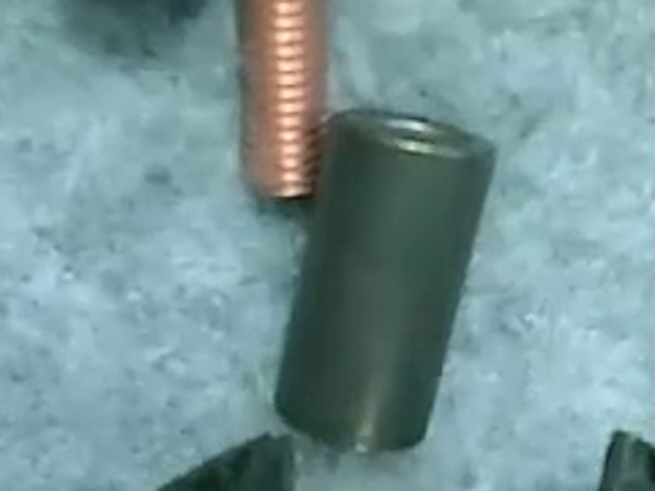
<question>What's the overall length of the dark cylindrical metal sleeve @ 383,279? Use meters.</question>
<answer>about 0.036 meters</answer>
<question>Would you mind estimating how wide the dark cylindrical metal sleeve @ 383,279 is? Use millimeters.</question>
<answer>about 17 millimeters</answer>
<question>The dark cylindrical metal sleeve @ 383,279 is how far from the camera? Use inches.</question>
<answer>about 4.9 inches</answer>
